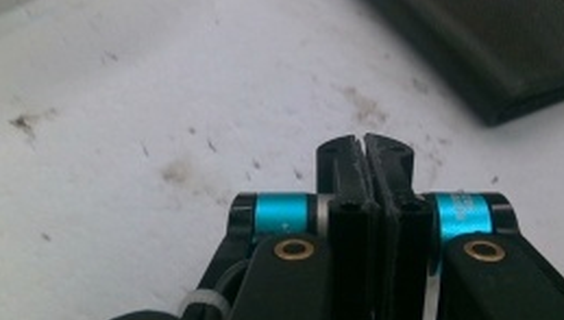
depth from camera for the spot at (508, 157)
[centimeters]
roughly 17.6 centimeters
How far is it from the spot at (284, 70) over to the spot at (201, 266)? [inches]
roughly 3.5 inches
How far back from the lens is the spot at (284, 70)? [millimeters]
roughly 189 millimeters
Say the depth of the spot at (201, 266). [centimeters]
roughly 13.2 centimeters
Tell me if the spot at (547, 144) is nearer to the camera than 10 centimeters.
no
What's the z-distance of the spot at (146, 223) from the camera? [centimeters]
roughly 13.8 centimeters
